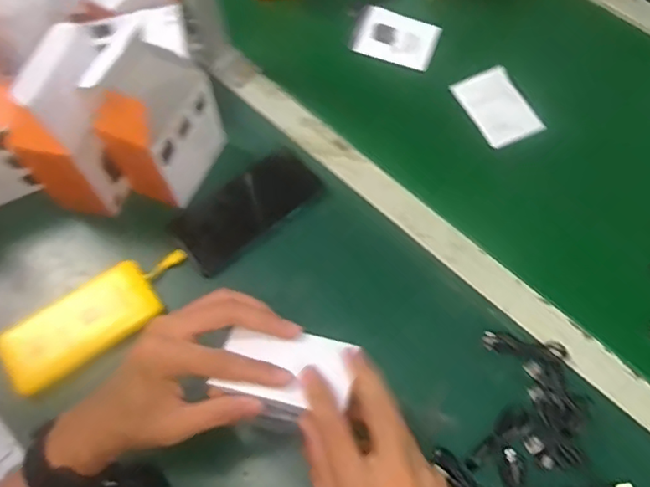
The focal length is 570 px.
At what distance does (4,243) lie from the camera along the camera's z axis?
1.935 ft

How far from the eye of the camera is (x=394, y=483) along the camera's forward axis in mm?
345

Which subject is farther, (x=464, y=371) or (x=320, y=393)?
(x=464, y=371)

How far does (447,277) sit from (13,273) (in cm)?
42.8

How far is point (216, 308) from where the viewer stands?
0.414m

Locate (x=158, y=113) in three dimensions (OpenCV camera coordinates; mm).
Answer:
(-151, -119, 526)

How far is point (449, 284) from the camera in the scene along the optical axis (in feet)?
1.806

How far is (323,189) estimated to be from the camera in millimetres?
593

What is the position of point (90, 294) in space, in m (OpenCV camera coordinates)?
(-0.224, 0.048, 0.555)

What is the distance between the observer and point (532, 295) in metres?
0.546

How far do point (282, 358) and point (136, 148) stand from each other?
24.9 centimetres

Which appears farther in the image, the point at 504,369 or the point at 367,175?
the point at 367,175

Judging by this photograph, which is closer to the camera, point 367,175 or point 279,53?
point 367,175

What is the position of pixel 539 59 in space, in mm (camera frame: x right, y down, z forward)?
(306, -262, 792)

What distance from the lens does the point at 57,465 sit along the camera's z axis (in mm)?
406

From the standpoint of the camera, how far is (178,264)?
568mm

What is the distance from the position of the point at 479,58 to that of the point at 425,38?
121mm

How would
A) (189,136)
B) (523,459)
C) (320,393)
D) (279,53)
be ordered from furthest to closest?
(279,53)
(189,136)
(523,459)
(320,393)

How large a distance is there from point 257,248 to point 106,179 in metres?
0.163

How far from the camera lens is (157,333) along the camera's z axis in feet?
1.306

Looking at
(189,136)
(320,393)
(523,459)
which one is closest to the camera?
(320,393)

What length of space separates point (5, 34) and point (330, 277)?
1.388 ft

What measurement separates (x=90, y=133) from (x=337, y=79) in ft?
1.219
